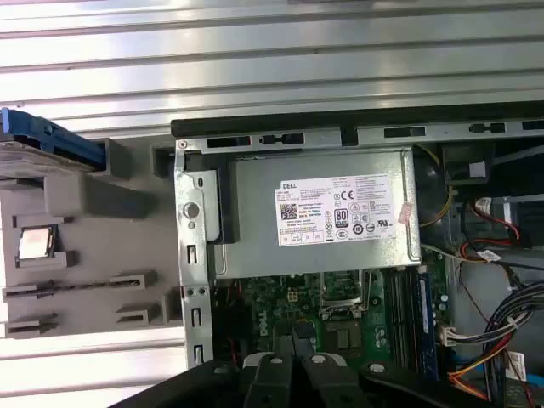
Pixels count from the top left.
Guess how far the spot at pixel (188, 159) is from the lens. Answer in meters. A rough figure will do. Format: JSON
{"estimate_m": 0.21}
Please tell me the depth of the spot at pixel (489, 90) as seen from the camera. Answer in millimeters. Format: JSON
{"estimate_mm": 388}
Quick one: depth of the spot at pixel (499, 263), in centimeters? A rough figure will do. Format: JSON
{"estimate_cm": 32}
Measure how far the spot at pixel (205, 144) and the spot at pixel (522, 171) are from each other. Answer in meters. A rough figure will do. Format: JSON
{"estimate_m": 0.26}
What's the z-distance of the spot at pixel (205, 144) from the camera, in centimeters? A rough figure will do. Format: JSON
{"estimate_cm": 21}
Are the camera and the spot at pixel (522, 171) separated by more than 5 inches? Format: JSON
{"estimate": true}
